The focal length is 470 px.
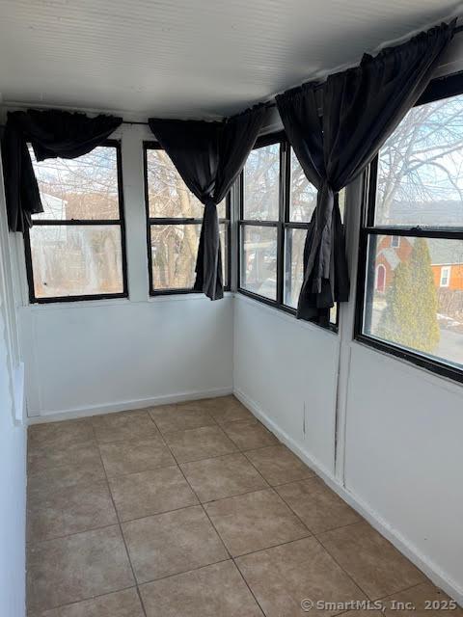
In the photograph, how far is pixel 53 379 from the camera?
3.77 meters

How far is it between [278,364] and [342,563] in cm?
147

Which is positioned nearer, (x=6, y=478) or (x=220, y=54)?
(x=6, y=478)

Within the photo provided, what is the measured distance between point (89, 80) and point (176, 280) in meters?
1.74

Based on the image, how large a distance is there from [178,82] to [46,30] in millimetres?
956

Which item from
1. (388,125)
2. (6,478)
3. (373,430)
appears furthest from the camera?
(373,430)

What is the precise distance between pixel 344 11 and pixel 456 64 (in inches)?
20.0

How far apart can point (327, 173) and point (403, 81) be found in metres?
0.57

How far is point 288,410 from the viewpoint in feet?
11.1

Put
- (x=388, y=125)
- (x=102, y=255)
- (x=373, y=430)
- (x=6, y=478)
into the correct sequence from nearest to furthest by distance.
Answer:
(x=6, y=478) → (x=388, y=125) → (x=373, y=430) → (x=102, y=255)

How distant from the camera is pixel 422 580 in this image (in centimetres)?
217

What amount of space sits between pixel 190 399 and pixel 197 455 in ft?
3.22

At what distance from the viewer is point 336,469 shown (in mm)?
2848

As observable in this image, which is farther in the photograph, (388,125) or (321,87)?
(321,87)

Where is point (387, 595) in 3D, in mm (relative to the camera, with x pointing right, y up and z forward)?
(689, -1269, 2100)

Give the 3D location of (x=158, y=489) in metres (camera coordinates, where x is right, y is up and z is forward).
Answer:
(-0.45, -1.11, 2.91)

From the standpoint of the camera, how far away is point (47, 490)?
289cm

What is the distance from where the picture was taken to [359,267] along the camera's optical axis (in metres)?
2.50

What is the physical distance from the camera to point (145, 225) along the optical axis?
3.81m

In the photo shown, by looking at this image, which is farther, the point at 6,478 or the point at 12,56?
the point at 12,56

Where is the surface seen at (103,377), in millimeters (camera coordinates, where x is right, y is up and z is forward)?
(-1059, -571, 3934)

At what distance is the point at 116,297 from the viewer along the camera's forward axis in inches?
153

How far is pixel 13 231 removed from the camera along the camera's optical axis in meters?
3.40
